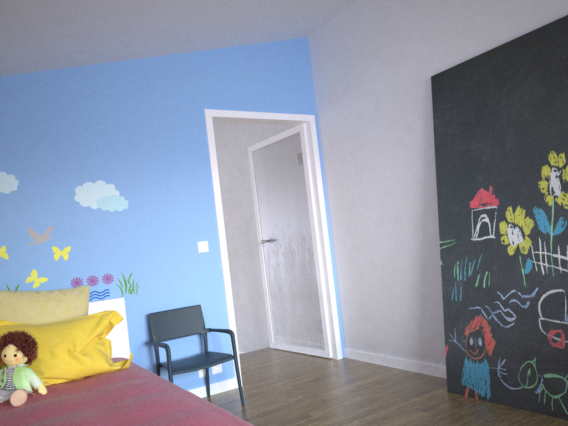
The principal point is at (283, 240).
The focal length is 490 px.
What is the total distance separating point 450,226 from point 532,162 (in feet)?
2.05

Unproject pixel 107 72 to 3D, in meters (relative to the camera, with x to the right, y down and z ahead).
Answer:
(-1.21, -1.15, 3.38)

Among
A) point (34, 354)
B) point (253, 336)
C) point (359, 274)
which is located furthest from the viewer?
point (253, 336)

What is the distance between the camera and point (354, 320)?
414cm

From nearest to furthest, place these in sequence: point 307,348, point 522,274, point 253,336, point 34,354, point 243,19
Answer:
point 34,354
point 522,274
point 243,19
point 307,348
point 253,336

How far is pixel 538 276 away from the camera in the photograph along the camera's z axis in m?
2.58

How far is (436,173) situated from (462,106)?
44cm

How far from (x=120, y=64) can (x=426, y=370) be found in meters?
3.05

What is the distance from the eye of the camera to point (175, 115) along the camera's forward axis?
3.61 meters

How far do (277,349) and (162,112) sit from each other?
2571 mm

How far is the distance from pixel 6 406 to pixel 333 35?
346 centimetres

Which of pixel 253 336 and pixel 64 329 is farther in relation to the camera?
pixel 253 336

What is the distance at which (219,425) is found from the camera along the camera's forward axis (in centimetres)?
165

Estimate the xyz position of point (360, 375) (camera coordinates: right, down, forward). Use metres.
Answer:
(0.57, 1.01, 3.65)

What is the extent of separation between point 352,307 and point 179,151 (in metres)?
1.89

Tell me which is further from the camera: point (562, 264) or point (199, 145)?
point (199, 145)

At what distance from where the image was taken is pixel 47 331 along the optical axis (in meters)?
2.48

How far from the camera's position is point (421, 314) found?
138 inches

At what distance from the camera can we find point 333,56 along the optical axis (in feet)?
13.3

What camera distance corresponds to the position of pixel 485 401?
9.31ft

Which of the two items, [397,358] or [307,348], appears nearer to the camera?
[397,358]

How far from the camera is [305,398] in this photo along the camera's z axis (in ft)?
10.7

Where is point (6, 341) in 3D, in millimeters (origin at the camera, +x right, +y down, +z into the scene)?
(-1281, 470, 2266)
